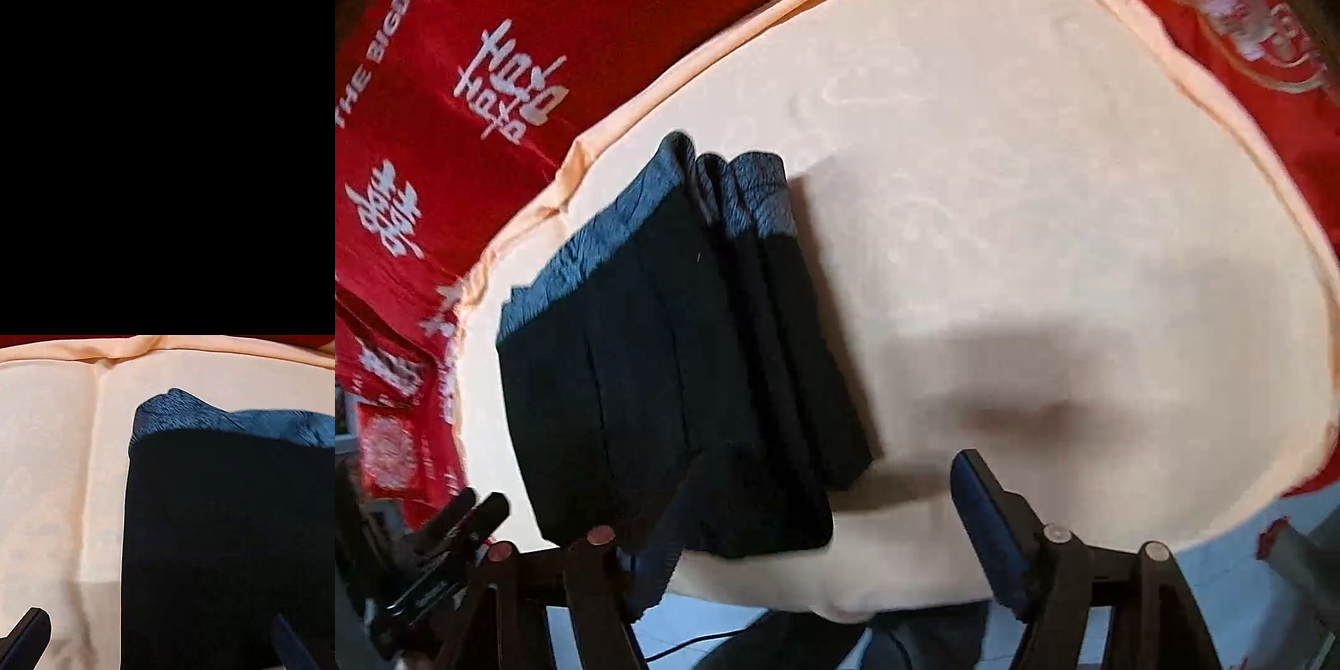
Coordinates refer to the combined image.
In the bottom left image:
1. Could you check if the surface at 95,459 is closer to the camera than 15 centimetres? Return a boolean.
false
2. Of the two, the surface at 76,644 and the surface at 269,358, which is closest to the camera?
surface at 76,644
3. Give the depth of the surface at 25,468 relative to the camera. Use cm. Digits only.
26.5
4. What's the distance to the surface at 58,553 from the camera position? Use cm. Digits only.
24.2
